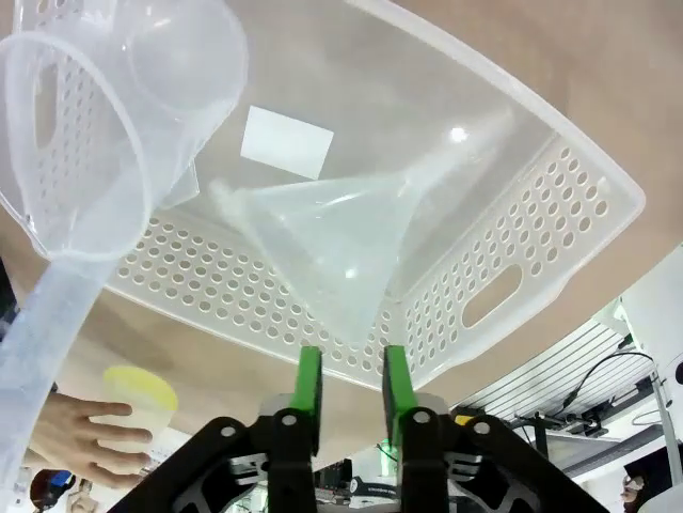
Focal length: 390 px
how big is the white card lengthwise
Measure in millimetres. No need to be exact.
52 mm, roughly.

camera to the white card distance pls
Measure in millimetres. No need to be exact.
222 mm or so.

